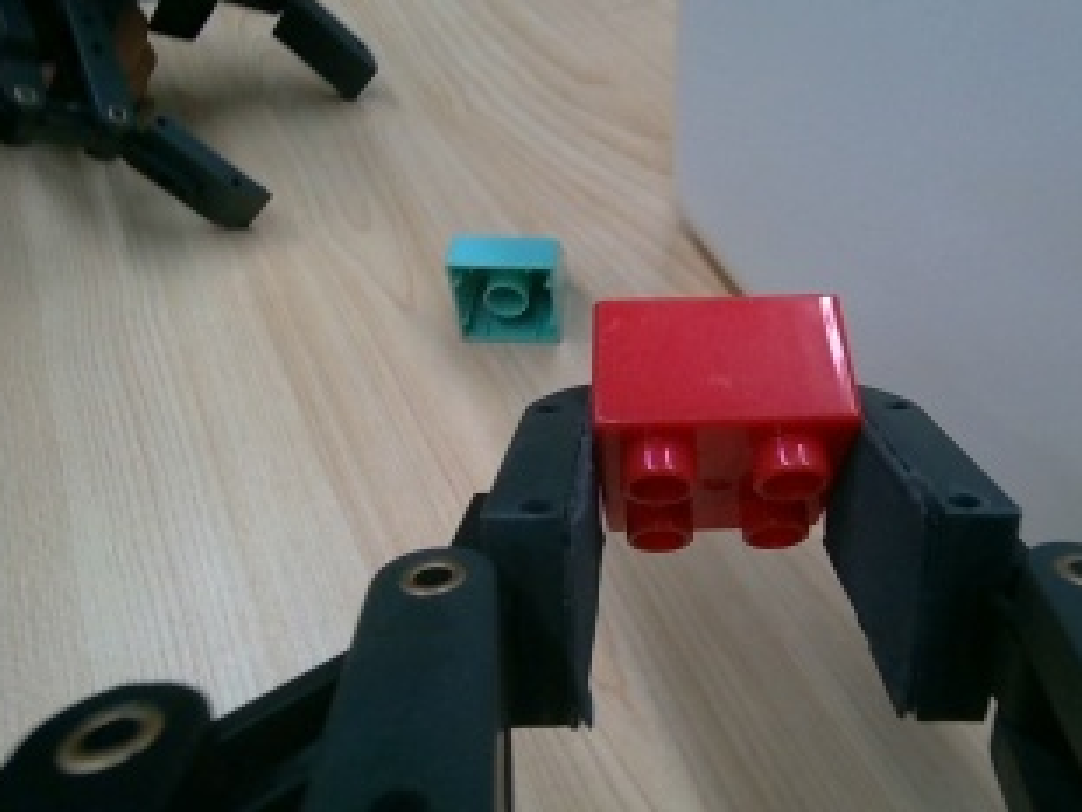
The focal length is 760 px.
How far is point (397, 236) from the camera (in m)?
0.272
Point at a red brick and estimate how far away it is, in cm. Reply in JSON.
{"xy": [716, 418], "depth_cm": 8.9}
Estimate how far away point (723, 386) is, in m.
0.091
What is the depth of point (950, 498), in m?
0.073
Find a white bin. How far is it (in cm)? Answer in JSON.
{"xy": [1034, 236], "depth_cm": 13.1}
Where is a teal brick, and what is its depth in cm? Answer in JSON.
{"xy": [509, 288], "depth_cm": 23.6}
